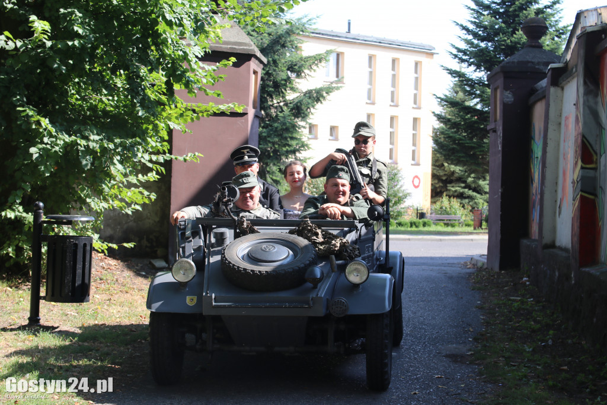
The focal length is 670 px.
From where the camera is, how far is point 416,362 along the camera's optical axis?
6230 mm

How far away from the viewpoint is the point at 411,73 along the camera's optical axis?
42906 mm

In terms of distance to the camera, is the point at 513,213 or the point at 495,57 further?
the point at 495,57

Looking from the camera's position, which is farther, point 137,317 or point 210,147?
point 210,147

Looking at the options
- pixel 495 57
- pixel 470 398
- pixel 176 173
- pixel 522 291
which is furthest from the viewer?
pixel 495 57

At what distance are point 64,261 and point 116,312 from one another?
1.47 metres

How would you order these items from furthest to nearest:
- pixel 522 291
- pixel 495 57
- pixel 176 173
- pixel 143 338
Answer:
pixel 495 57, pixel 176 173, pixel 522 291, pixel 143 338

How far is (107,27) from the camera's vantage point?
7324 millimetres

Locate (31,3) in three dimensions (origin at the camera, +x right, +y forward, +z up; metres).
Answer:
(-3.25, 7.98, 2.37)

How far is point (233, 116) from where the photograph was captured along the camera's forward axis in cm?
1138

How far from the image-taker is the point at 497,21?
1095 inches

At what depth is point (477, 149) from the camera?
29703 millimetres

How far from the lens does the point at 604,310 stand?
598cm

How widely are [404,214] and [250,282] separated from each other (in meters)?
30.1

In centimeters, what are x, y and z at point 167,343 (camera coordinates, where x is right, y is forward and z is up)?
(-104, 511, -108)

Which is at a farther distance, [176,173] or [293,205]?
[176,173]

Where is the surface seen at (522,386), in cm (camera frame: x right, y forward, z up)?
(175, 534, -147)

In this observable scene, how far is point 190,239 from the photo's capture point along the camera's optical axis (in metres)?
5.79

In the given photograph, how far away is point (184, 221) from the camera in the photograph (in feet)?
19.0

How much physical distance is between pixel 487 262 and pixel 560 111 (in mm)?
4069

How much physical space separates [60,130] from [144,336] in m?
2.49

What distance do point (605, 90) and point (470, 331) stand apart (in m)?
2.90

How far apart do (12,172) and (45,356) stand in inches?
119
